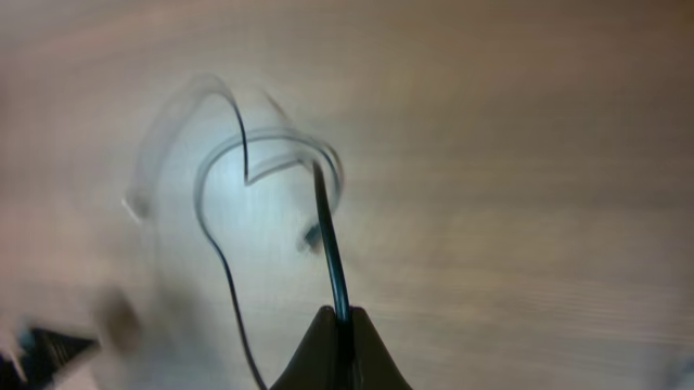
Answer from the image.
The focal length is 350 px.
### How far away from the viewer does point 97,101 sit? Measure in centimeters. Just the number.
47.7

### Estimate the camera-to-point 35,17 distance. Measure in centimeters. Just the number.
53.4

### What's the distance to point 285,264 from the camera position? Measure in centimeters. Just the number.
36.4

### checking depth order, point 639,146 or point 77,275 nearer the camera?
point 639,146

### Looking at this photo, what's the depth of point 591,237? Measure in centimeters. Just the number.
27.5

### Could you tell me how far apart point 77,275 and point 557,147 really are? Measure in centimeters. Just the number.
58.4

